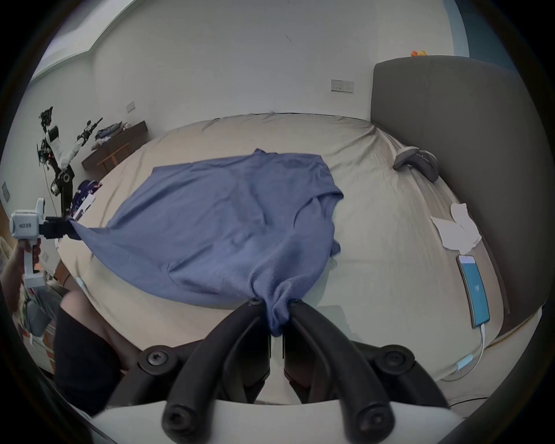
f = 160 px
more distant: the spot at 406,142 or the spot at 364,242:
the spot at 406,142
the spot at 175,338 z-depth:
16.7 centimetres
farther of the spot at 376,188 and the spot at 349,330:
the spot at 376,188
the spot at 342,297 camera distance:
19.6 centimetres
